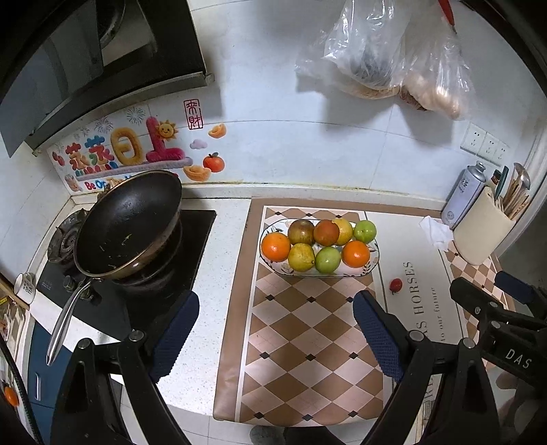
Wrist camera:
Looking through the camera, the black wok located at (128,223) is about 45.5 cm away.
The estimated distance from the black wok located at (128,223) to the surface at (228,135) is 34.6 cm.
Measured point to point, the oval patterned plate located at (373,263) and the surface at (299,352) are 24.7 cm apart.
When the surface at (299,352) and the surface at (348,281) are compared by camera distance, the farther is the surface at (348,281).
